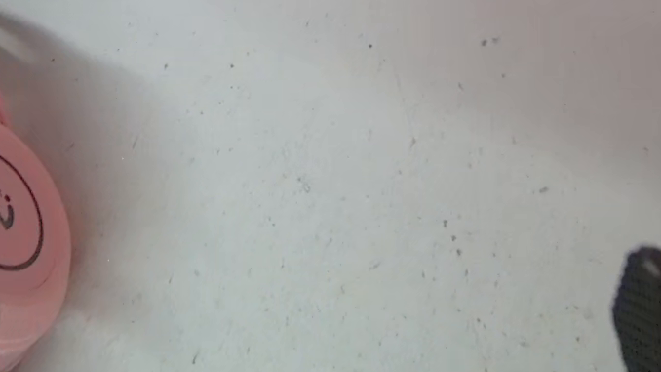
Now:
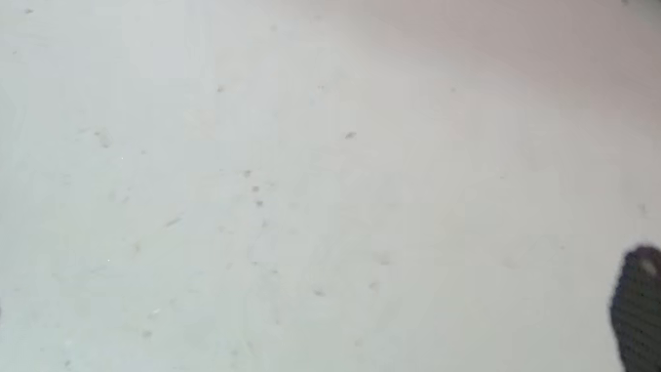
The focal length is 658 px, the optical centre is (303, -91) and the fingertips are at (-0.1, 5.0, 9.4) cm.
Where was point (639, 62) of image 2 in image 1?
out of view
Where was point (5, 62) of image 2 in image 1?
[210, 111]
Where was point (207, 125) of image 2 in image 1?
[402, 175]
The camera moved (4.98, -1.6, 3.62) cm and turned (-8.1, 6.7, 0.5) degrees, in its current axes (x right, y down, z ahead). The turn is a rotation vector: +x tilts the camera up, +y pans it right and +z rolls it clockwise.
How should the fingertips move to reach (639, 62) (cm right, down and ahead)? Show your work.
In image 1: out of view, so can't triangulate
Depth by eye ≈ 25.8 cm
Right of the camera ≈ 13.2 cm
Down from the camera ≈ 5.6 cm
From the fingertips = (right, down, depth) - fingertips = (13.2, 5.6, 25.8) - (-0.1, 5.0, 9.4) = (13.3, 0.6, 16.4) cm
Would the fingertips close on that exact spot? no
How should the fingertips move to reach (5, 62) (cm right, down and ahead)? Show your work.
In image 1: (210, 111)
Lens distortion: small
Corrected for the turn = (210, 111) rotated by (8.1, -6.7, -0.5) degrees = (136, 17)
Shift in x = 136 - 5 = 131 px
Pixels from centre = 136 - 303 = -167 px
Depth = (focal length × move right - pixels from centre × move ahead) / shift = (658 × 4.98 - (-167) × 3.62) / 131 = (3276.84 - (-604.54)) / 131 = 3881.38 / 131 = 29.6 cm
Right of the camera ≈ -13.4 cm
Down from the camera ≈ 6.4 cm
From the fingertips = (right, down, depth) - fingertips = (-13.4, 6.4, 29.6) - (-0.1, 5.0, 9.4) = (-13.3, 1.4, 20.2) cm
Would the fingertips close on that exact spot? no
